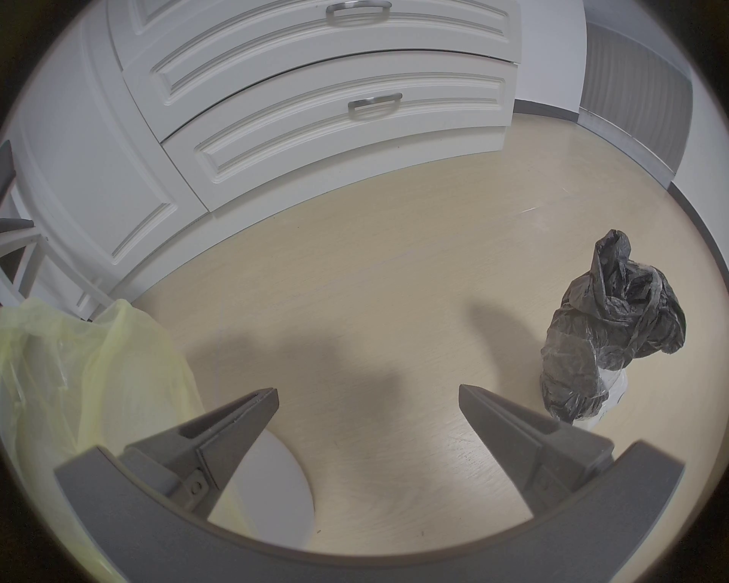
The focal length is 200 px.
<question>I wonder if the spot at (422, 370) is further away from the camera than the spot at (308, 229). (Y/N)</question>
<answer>N.</answer>
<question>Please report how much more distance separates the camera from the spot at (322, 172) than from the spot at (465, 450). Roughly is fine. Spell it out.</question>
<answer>Twenty-three centimetres.</answer>
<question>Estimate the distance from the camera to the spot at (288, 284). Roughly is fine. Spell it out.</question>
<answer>Thirty centimetres.</answer>
